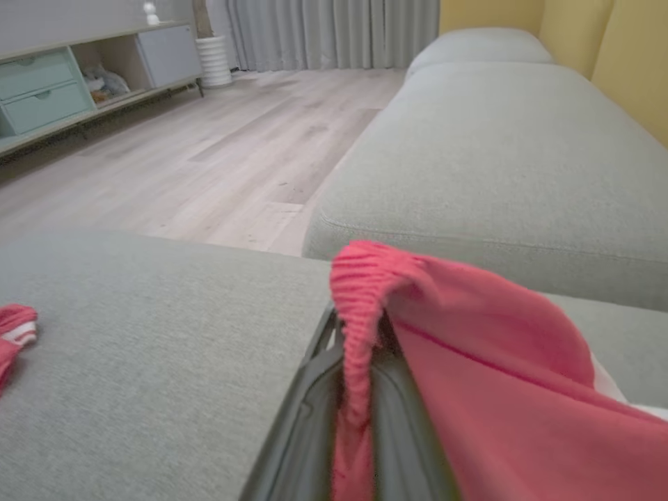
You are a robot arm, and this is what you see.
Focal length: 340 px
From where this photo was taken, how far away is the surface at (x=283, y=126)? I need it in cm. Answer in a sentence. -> The surface at (x=283, y=126) has a depth from the camera of 200.5 cm.
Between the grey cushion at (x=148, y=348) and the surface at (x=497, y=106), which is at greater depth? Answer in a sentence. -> For the grey cushion at (x=148, y=348) versus the surface at (x=497, y=106), the deeper object is the surface at (x=497, y=106).
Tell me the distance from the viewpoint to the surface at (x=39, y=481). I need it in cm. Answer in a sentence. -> The z-distance from the camera to the surface at (x=39, y=481) is 17.0 cm.
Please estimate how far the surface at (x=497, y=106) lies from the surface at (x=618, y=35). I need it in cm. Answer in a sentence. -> The segment joining the surface at (x=497, y=106) and the surface at (x=618, y=35) has a length of 59.8 cm.
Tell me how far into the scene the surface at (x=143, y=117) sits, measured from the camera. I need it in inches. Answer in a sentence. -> Seen from the camera, the surface at (x=143, y=117) lies at a depth of 96.8 in.
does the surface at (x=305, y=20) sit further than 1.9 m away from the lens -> Yes.
